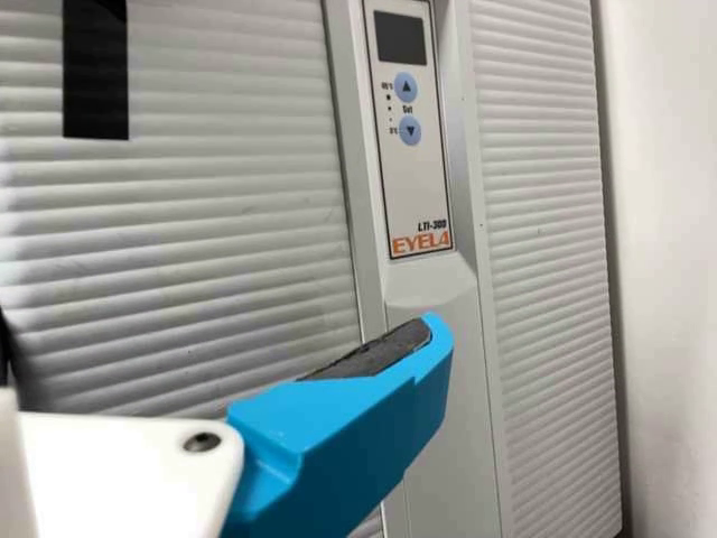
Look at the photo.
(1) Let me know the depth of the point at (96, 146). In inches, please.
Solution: 5 inches.
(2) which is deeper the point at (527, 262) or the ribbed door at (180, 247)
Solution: The point at (527, 262).
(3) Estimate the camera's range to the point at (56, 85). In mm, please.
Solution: 121 millimetres.
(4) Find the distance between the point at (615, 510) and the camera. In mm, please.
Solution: 242 millimetres.
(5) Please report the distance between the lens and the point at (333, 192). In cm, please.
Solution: 16 centimetres.
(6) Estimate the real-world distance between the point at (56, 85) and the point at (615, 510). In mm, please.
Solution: 279 millimetres.
